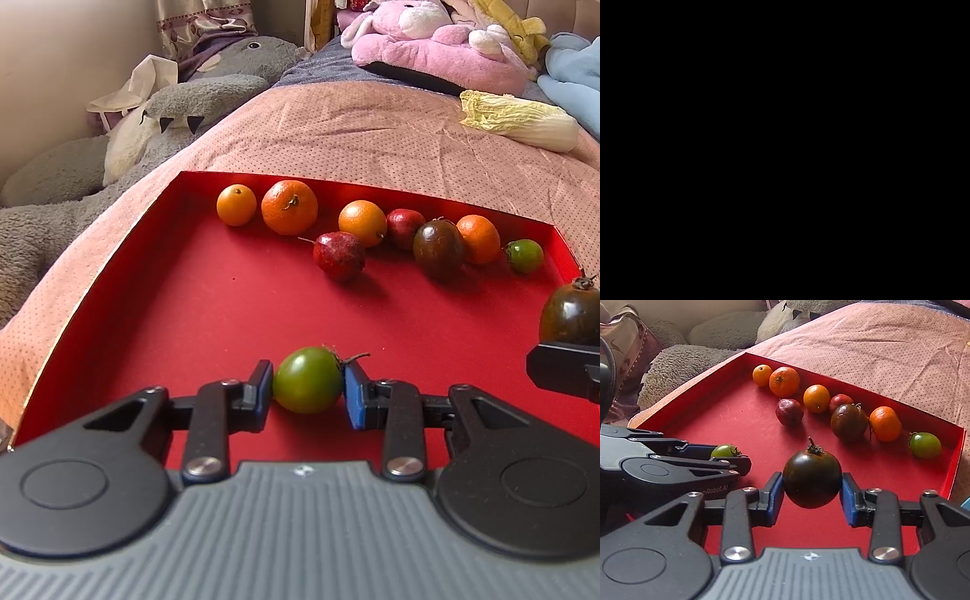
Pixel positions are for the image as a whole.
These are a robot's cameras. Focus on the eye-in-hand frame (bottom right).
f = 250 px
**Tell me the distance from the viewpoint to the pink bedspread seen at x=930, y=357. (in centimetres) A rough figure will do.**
35 cm

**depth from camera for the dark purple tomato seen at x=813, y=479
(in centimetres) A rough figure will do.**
13 cm

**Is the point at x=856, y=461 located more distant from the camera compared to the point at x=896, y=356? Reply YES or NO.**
NO

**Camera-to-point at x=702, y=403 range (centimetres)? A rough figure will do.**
35 cm

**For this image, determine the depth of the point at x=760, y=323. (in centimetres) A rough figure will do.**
106 cm

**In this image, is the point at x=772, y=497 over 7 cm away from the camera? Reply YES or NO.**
YES

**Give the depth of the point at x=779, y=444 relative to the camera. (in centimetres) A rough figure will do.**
29 cm

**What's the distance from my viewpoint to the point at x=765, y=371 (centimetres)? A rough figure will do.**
34 cm

